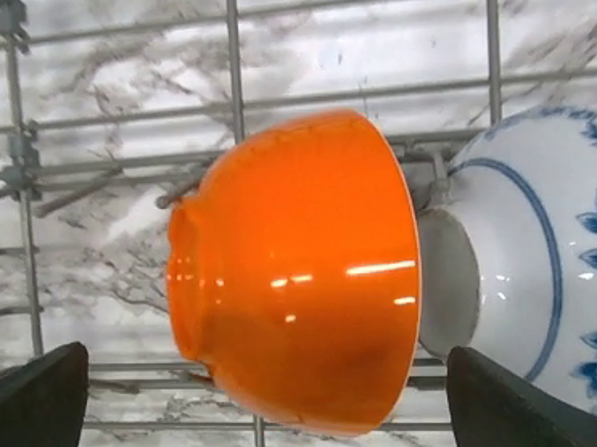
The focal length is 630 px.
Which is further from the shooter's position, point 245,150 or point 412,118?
point 412,118

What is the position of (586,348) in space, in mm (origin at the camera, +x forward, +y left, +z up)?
(165, -77, -33)

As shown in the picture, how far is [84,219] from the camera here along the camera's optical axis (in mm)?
336

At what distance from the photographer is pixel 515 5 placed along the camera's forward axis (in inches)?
11.62

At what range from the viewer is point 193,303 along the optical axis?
0.637ft

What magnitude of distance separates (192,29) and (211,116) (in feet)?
0.145

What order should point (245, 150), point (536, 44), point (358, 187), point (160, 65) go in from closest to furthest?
point (358, 187) < point (245, 150) < point (536, 44) < point (160, 65)

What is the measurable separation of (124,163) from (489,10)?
18.0 centimetres

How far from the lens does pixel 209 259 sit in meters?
0.189

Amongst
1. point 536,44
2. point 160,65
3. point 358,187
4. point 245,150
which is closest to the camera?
point 358,187

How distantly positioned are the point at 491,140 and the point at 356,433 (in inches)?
4.06

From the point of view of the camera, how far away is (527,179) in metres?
0.179

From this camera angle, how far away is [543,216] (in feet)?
0.561

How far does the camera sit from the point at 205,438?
0.321 metres

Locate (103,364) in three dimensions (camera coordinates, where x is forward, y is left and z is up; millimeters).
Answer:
(333, 105, -76)

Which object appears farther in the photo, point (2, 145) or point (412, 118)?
point (2, 145)

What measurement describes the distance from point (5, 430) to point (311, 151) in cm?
11.9

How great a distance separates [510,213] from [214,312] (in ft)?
0.295

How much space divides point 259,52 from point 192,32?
0.120 feet

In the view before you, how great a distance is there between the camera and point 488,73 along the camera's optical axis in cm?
29.7

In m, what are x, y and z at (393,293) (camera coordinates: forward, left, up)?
(0.176, -0.027, -0.020)

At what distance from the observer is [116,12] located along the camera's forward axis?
33.2 centimetres
